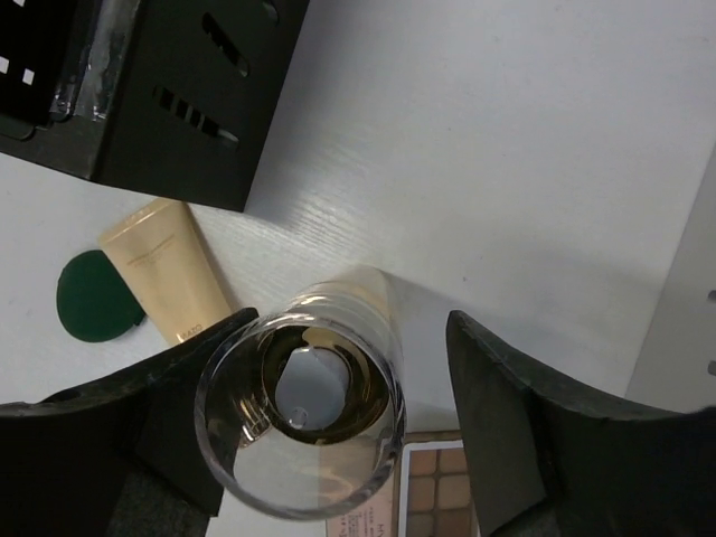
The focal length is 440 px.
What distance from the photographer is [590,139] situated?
23.8 cm

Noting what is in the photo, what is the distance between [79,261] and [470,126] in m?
0.236

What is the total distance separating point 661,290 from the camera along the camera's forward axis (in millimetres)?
238

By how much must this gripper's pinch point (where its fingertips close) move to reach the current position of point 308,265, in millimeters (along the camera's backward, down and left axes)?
(-101, -19, 28)

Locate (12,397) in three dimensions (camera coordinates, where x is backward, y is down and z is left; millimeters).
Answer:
(-264, 80, 216)

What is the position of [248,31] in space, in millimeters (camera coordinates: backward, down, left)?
(-182, -98, 50)

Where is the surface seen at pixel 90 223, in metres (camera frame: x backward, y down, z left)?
(-0.256, -0.025, 0.164)

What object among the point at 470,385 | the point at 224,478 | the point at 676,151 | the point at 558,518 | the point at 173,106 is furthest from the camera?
the point at 676,151

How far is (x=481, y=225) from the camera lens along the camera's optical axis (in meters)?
0.243

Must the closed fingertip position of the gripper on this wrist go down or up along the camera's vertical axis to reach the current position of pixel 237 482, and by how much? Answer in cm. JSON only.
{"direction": "down", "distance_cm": 2.6}

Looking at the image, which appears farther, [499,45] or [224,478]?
[499,45]

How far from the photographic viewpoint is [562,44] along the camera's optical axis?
0.775 feet

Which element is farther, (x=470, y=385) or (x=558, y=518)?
(x=470, y=385)

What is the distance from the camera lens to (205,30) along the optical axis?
15.1cm

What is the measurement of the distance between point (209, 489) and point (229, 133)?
5.85 inches

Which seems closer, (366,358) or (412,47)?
(366,358)

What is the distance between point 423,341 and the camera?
9.76 inches

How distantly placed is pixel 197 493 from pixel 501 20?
257mm

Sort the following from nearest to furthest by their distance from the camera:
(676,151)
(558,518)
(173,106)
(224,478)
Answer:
1. (558,518)
2. (224,478)
3. (173,106)
4. (676,151)

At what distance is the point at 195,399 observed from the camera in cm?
9.6

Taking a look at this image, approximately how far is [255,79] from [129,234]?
0.381 feet

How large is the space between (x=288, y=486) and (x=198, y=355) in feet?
0.119

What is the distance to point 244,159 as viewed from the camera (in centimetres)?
22.5

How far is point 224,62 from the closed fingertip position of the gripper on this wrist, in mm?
113

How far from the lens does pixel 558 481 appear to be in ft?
0.200

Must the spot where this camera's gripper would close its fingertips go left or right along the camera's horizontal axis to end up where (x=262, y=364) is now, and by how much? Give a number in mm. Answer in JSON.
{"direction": "left", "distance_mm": 19}

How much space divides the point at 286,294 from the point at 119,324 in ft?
0.327
